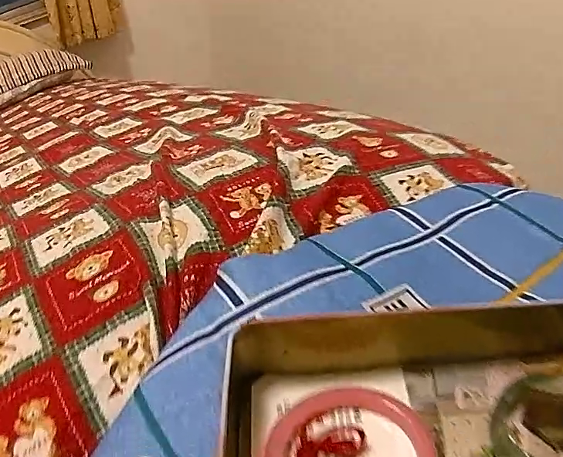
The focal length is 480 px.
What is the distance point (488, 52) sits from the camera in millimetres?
1228

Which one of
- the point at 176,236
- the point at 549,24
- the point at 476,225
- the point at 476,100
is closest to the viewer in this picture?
the point at 476,225

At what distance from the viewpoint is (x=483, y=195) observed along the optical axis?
372 millimetres

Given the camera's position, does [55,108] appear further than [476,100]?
No

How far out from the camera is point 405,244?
32.6 centimetres

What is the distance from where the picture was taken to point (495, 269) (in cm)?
30.1

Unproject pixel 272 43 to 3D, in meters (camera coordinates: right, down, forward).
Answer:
(-0.052, -0.791, 1.914)

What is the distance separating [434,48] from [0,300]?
1.382 metres

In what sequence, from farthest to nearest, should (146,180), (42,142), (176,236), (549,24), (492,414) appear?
(549,24), (42,142), (146,180), (176,236), (492,414)

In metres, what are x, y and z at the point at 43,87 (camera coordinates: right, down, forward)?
(-0.859, -0.553, 1.534)

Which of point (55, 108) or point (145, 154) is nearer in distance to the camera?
point (145, 154)

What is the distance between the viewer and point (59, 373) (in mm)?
280

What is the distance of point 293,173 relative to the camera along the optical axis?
449mm

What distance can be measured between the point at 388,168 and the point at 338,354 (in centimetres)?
28.6

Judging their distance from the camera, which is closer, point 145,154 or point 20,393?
point 20,393

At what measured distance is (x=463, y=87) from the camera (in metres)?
1.343

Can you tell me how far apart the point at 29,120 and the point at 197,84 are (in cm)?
137.4

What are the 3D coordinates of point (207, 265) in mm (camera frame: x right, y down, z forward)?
(-56, 27, 354)

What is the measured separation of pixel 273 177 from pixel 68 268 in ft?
0.654

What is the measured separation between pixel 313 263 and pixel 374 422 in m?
0.119

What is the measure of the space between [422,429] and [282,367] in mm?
77

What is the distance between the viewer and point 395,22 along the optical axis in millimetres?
1431

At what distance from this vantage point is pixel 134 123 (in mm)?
797
